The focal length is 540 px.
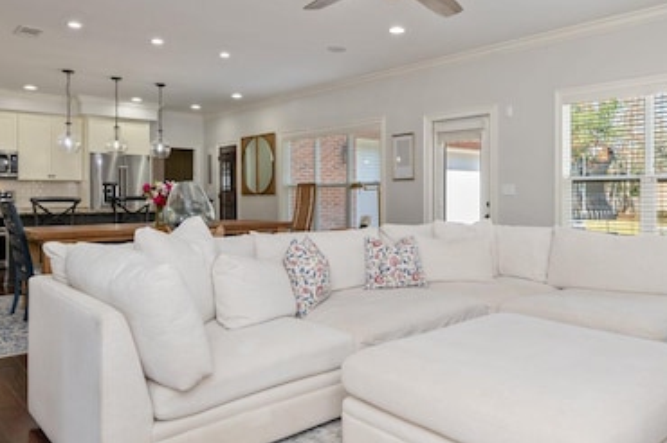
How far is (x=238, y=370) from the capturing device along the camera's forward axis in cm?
235

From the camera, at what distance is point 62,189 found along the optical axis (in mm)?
9592

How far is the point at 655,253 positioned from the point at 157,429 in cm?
308

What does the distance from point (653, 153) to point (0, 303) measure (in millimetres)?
6523

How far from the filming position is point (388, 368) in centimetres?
217

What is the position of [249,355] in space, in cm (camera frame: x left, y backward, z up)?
(34, -243, -57)

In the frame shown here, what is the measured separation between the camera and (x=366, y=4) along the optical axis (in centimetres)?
437

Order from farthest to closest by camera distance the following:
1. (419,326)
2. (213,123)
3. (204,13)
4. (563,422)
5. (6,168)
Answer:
(213,123) > (6,168) > (204,13) > (419,326) > (563,422)

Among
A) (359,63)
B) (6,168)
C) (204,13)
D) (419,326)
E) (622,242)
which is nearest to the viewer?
(419,326)

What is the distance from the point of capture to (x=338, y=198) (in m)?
8.19

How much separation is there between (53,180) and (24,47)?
3753 millimetres

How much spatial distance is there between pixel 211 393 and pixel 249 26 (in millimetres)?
3826

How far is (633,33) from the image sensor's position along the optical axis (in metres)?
4.38

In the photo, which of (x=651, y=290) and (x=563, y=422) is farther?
(x=651, y=290)

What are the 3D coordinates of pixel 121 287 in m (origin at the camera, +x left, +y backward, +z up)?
(0.80, -2.23, -0.24)

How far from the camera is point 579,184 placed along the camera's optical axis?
196 inches

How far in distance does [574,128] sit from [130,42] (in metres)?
4.62

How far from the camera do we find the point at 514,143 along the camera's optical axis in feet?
17.8

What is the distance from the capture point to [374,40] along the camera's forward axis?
5.47m

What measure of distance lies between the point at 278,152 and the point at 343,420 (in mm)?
7040

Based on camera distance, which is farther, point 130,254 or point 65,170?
point 65,170

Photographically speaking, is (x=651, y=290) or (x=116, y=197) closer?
(x=651, y=290)

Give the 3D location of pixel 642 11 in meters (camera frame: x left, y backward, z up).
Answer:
(-2.68, -4.22, 1.82)
